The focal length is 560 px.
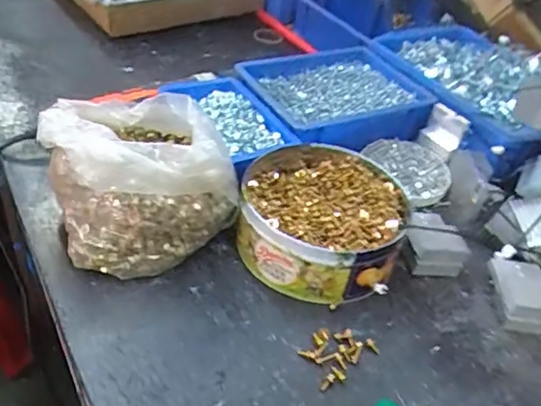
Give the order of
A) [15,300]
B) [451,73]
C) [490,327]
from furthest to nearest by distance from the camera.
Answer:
[15,300] → [451,73] → [490,327]

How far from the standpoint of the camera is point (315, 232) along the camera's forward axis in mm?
467

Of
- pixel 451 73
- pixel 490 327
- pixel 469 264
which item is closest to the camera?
pixel 490 327

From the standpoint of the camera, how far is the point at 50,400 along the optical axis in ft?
3.721

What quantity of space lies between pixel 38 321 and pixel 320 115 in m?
0.791

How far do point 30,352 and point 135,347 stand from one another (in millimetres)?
839

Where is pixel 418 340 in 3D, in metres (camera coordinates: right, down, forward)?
(0.121, 0.112, 0.453)

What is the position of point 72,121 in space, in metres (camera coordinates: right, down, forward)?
(-0.163, -0.067, 0.461)

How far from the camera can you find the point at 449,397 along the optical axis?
1.368 feet

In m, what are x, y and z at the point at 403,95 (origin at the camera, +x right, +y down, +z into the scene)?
(0.157, -0.127, 0.656)

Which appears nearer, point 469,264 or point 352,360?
point 352,360

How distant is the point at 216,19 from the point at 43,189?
461mm

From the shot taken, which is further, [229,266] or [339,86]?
[339,86]

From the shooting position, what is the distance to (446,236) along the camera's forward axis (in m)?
0.477

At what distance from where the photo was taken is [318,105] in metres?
0.637

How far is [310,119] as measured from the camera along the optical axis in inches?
24.59

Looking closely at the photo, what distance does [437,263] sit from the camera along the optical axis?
1.637ft

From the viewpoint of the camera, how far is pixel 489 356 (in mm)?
452

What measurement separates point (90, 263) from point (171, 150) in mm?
118

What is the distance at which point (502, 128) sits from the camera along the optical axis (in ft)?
1.989

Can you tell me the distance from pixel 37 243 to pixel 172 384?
18.7 cm

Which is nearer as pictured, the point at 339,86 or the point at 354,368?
the point at 354,368

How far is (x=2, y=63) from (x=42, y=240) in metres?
0.355
